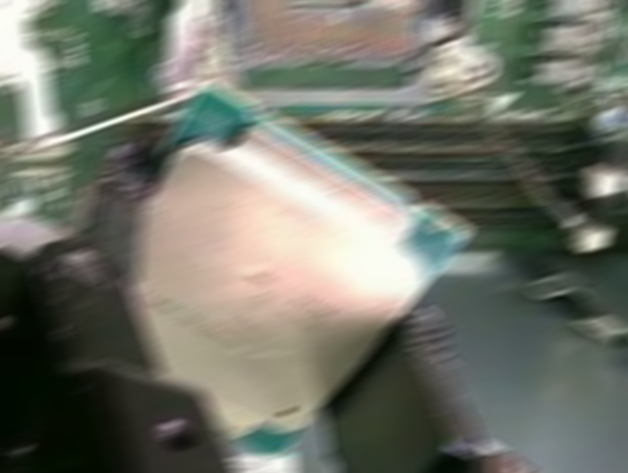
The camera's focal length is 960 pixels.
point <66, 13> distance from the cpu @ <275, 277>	17.1 centimeters
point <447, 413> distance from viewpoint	13.5 centimeters
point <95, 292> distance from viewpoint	11.3 centimeters
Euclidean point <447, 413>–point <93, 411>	6.2 centimeters
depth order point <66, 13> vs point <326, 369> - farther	Point <66, 13>
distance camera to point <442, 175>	32.4 centimeters
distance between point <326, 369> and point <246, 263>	2.2 centimeters
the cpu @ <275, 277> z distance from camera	14.9 centimeters
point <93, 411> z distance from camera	8.8 centimeters
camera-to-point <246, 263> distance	14.8 centimeters
